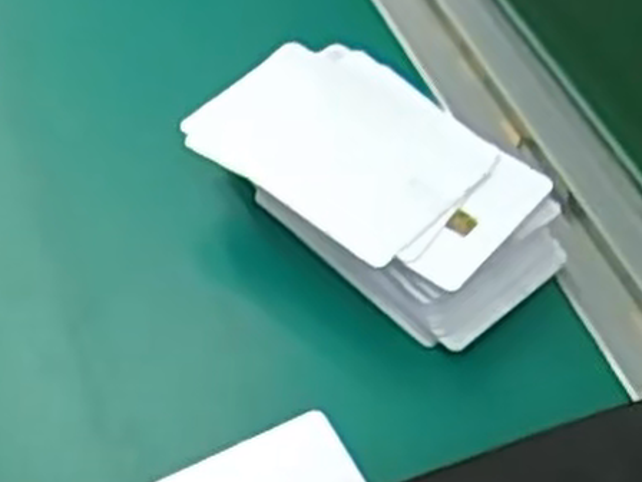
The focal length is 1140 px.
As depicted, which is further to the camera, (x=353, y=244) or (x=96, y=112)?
(x=96, y=112)

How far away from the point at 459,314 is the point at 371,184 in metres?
0.047

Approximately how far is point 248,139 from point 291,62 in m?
0.038

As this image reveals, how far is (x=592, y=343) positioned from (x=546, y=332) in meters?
0.016

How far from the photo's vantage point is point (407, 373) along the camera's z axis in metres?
0.358

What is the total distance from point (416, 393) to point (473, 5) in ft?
0.583

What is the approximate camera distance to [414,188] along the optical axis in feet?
1.121

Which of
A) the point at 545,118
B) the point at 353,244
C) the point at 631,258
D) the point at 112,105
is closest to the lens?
the point at 353,244

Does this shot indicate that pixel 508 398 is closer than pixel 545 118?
Yes

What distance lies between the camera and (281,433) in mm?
321

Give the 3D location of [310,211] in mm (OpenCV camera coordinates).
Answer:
(-3, -9, 336)

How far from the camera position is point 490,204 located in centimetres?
34.2

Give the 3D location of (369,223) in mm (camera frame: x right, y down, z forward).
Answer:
(14, -5, 333)

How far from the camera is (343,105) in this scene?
0.367 meters

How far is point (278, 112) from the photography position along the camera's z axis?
36.9 centimetres

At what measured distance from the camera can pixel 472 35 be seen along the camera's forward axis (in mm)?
451

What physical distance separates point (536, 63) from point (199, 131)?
14.3 cm

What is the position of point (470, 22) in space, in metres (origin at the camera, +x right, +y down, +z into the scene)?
(0.059, -0.086, 0.456)

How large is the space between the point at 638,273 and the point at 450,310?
74 mm

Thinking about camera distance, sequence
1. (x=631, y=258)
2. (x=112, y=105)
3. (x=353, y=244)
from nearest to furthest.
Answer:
1. (x=353, y=244)
2. (x=631, y=258)
3. (x=112, y=105)

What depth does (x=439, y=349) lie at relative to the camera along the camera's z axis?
353 mm

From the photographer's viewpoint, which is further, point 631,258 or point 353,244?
point 631,258

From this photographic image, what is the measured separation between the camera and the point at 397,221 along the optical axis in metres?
0.335
